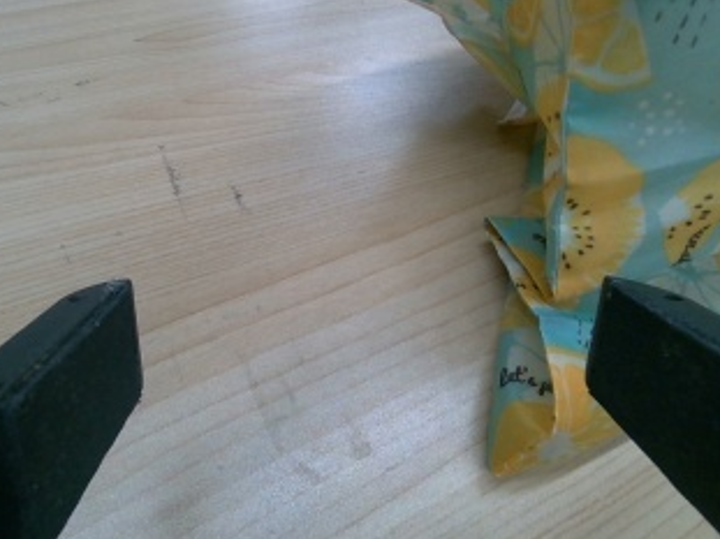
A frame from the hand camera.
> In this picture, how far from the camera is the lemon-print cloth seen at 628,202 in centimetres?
14.5 centimetres
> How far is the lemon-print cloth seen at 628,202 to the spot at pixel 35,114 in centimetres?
22.3 centimetres
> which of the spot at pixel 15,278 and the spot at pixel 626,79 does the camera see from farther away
the spot at pixel 15,278
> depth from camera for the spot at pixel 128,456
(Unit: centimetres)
12.9 centimetres
